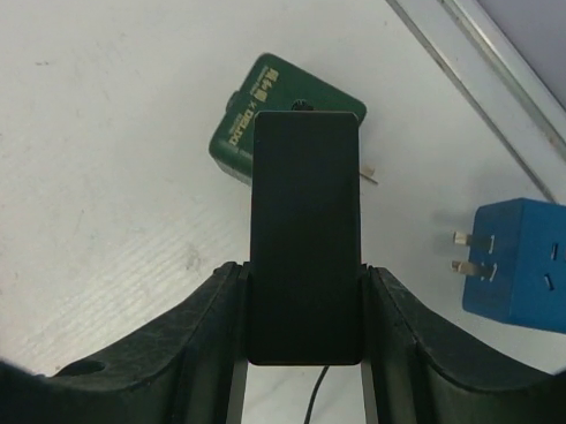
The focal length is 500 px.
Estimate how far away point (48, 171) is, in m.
0.274
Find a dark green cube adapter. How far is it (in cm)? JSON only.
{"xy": [279, 86], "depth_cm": 22.8}
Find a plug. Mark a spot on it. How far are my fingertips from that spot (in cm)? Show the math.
Where the fingertips would meet: pixel (304, 273), depth ≈ 14.9 cm
Plug: pixel (546, 270), depth ≈ 22.9 cm
Ahead = object depth - fingertip depth = 22.9 - 14.9 = 8.0 cm
Right of the fingertips ≈ 11.0 cm
Down from the fingertips ≈ 0.8 cm
Total distance = √(ahead² + right² + down²) = √(8.0² + 11.0² + 0.8²) = 13.6 cm
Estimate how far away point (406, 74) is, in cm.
29.4
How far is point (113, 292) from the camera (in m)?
0.272
